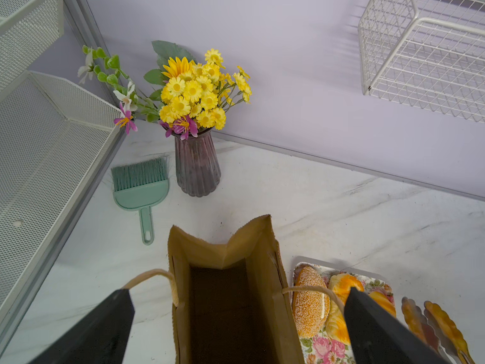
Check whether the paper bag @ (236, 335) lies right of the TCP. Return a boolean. false
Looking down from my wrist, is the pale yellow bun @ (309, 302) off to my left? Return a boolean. false
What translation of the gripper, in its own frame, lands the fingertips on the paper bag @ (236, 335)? left by 1.9 cm; down by 31.3 cm; forward by 16.3 cm
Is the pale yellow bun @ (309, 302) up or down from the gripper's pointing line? down
